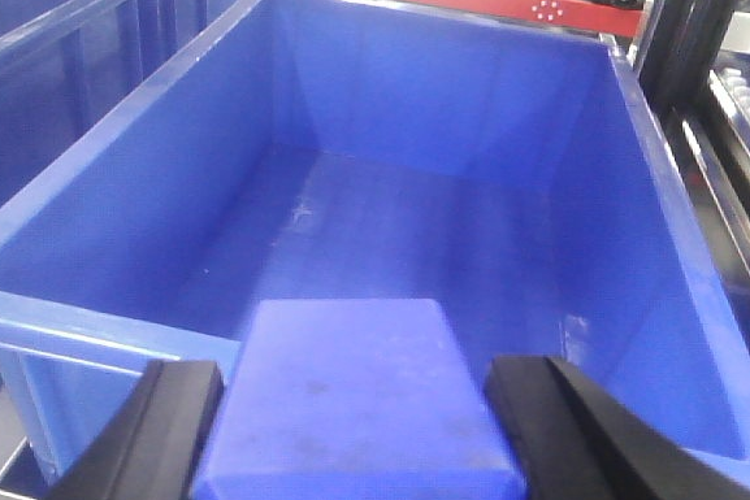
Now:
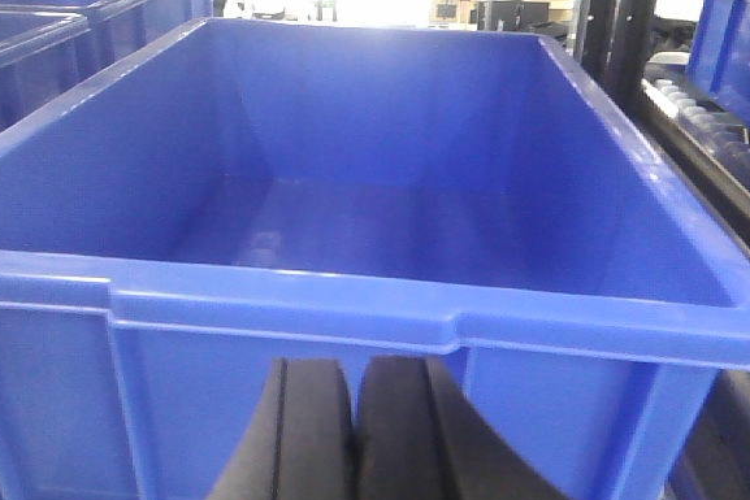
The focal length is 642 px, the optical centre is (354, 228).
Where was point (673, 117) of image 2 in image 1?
[732, 119]
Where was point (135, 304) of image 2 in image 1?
hidden
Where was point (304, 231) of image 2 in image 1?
[345, 217]
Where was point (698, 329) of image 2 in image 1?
hidden
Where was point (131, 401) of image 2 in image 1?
hidden
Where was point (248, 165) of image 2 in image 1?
[297, 135]
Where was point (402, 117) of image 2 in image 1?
[455, 107]
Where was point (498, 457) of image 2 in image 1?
on the gripper
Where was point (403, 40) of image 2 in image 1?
[467, 31]
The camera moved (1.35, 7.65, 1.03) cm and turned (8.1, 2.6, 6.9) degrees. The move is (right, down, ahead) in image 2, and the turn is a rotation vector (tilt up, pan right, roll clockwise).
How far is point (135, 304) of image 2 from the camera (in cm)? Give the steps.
In image 1: hidden, so can't triangulate
Depth ≈ 23.8 cm
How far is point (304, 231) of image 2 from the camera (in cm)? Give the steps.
In image 1: (345, 217)
Lens distortion: small
Without the rotation = (345, 217) rotated by (-8.1, -2.6, -6.9) degrees = (320, 311)
Disparity in y = 311 - 231 = 80 px
Pixels from centre = 311 - 228 = 83 px
Depth = (focal length · move down - pixels from centre · move ahead) / disparity = (642 · 7.65 - 83 · 1.03) / 80 = (4911.3 - 85.49) / 80 = 4825.81 / 80 = 60.3 cm
